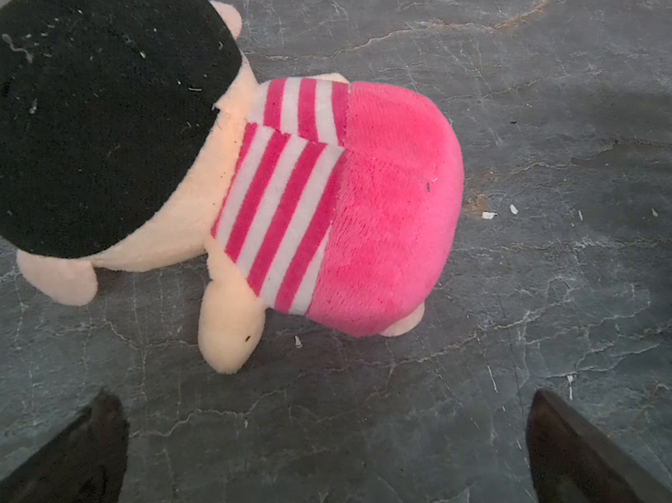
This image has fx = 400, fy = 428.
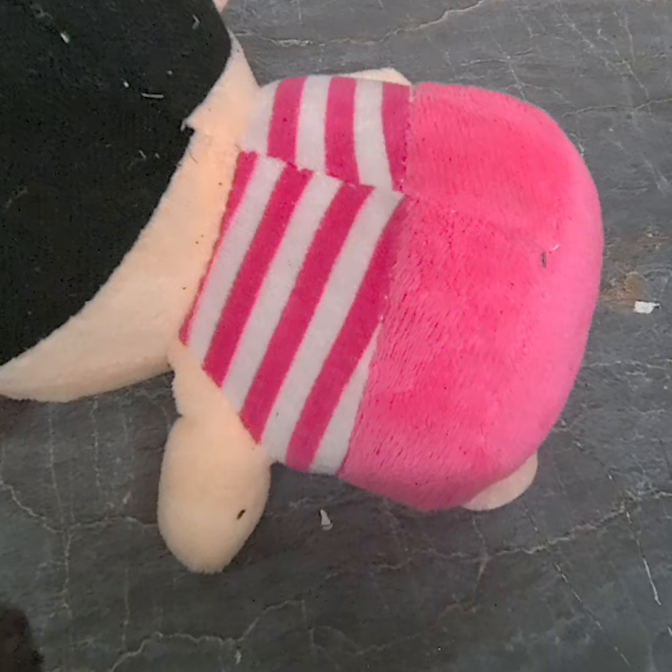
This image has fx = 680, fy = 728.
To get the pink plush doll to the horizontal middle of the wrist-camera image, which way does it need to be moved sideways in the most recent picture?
right

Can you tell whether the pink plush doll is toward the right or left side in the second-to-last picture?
left

